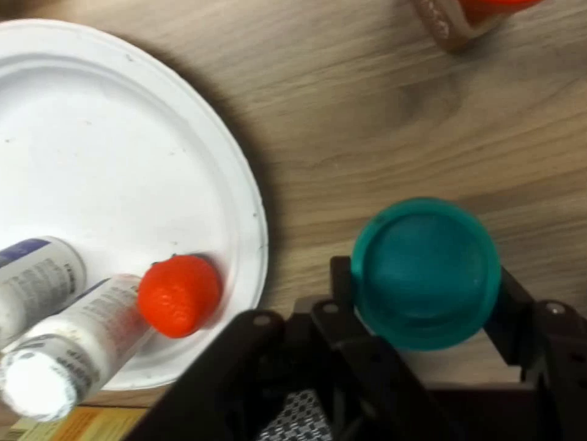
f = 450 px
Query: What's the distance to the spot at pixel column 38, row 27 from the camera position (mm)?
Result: 234 mm
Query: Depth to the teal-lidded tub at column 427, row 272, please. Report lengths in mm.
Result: 150 mm
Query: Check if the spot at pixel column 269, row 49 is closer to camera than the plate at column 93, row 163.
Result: yep
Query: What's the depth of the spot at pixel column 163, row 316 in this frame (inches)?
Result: 9.6 in
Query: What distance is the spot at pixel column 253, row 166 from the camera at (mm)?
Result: 256 mm
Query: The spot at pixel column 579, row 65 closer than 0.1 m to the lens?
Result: nope
